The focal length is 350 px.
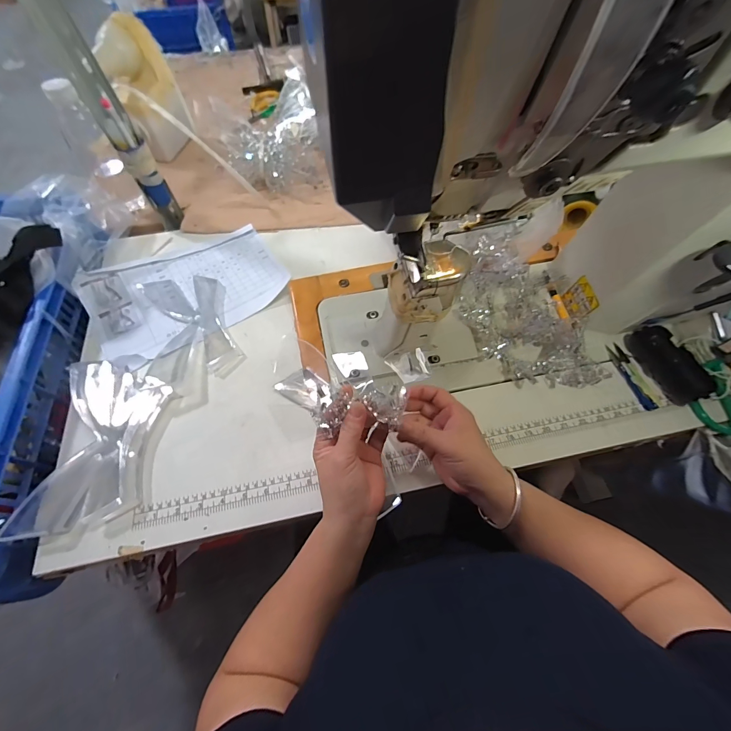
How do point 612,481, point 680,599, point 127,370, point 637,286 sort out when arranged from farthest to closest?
point 612,481 → point 127,370 → point 637,286 → point 680,599

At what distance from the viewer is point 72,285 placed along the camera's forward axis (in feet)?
1.72

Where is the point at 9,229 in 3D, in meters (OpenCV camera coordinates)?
(-0.526, -0.202, 0.515)

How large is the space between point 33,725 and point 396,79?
1419 mm

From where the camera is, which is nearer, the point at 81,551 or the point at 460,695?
the point at 460,695

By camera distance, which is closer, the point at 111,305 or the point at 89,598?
the point at 111,305

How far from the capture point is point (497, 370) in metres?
0.49

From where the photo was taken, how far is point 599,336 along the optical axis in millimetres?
507

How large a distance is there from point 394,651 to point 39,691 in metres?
1.18

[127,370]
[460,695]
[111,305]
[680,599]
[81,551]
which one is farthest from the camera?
[111,305]

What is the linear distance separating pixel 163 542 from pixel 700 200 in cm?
64.5

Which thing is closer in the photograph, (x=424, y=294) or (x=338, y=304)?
(x=424, y=294)

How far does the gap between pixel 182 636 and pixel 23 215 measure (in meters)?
1.01

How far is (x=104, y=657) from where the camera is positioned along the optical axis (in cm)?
87.7

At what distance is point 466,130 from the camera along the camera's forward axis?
0.17 metres

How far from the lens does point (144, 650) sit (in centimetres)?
89.2

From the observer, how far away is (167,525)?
395 millimetres

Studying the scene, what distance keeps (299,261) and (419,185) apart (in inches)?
16.69

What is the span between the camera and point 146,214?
0.66 meters

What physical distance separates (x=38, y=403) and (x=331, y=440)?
427 mm

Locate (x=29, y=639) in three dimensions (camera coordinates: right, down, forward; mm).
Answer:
(-849, 692, 880)

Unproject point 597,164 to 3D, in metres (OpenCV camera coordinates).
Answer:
(0.140, -0.121, 0.210)

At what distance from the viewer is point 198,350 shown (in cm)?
49.6
